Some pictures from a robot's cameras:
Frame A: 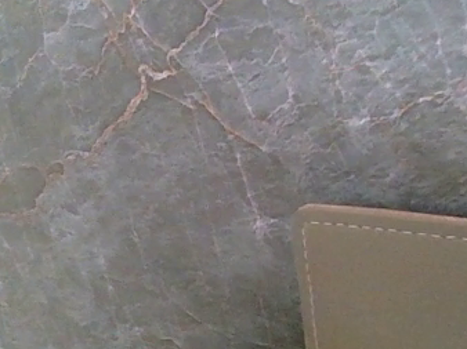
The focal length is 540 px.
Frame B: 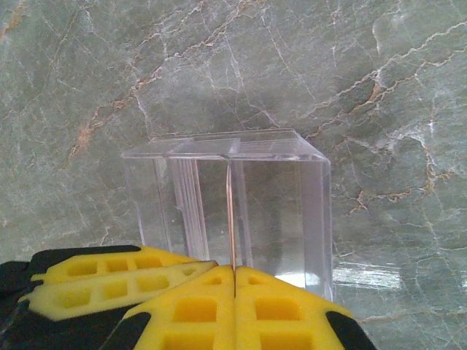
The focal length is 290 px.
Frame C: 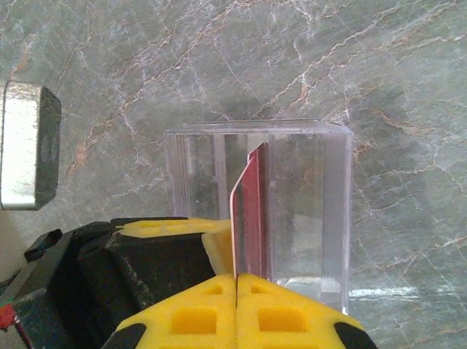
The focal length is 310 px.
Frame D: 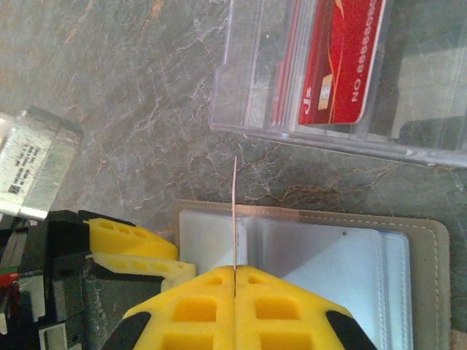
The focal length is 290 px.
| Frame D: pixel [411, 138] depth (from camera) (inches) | 4.4 |
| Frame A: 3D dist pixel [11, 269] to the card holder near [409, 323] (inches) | 6.9 |
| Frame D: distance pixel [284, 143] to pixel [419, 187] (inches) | 2.5 |
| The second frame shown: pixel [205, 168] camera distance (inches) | 6.8 |
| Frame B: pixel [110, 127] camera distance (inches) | 7.8 |
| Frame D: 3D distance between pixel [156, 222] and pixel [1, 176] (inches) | 4.9 |
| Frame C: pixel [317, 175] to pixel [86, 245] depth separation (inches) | 2.4 |
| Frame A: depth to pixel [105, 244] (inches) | 7.3 |
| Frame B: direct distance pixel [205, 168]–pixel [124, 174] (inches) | 2.7 |
